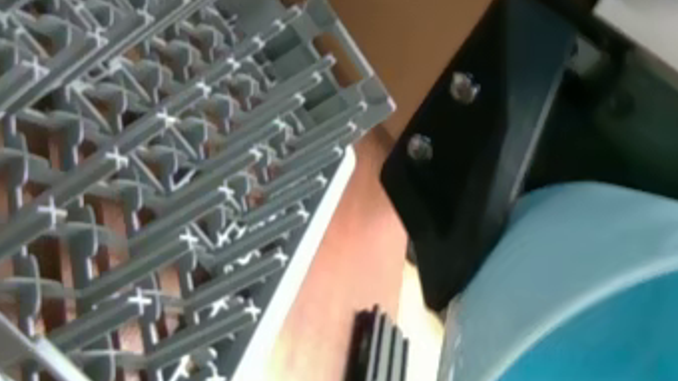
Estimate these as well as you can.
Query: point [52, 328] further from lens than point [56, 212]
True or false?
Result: true
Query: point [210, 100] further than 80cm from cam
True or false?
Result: false
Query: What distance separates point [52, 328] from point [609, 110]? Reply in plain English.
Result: roughly 31.5cm
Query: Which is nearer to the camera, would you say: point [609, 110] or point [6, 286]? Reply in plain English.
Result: The closer one is point [609, 110].
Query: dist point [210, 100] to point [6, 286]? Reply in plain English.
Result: About 26.8cm.
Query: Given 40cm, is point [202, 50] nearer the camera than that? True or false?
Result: false
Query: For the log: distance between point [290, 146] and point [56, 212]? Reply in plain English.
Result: Roughly 33.3cm in a straight line.
